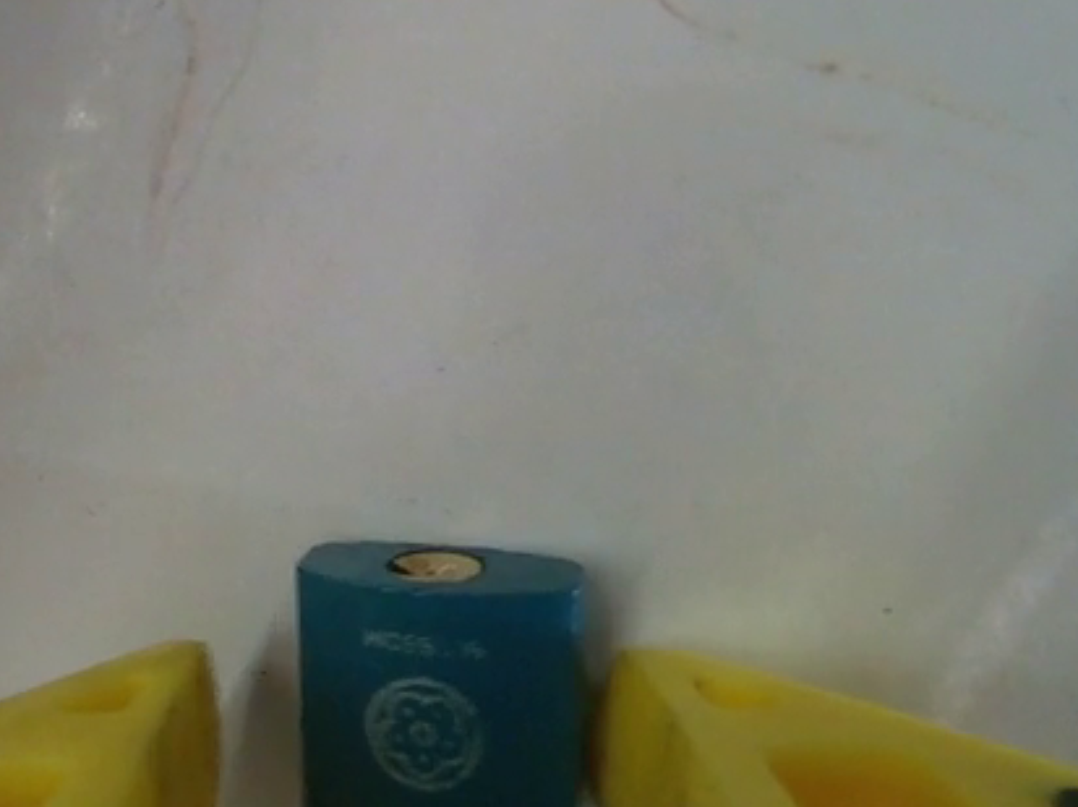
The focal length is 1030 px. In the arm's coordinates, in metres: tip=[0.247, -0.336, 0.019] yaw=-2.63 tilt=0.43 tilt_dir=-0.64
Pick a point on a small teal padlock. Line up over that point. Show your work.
Small teal padlock: at (439, 656)
Where the gripper would land: (420, 696)
Gap right in the picture ≈ 0.003 m
Gap up in the picture ≈ 0.007 m
Picture right, in the arm's axes = (cos(yaw), sin(yaw)) = (cos(-2.63), sin(-2.63)) = (-0.872, -0.490)
Picture up, in the arm's axes = (-sin(yaw), cos(yaw)) = (0.490, -0.872)
Move = gap right · picture right + gap up · picture up = 0.003 · (-0.872, -0.490) + 0.007 · (0.490, -0.872) = (0.001, -0.008) m
Target = tip + move = (0.247, -0.336) + (0.001, -0.008) = (0.248, -0.344) m
Distance to move = √(0.001² + (-0.008)²) = 0.008 m
Lined up before moving (within 0.02 m)? 0.008 < 0.02, so yes
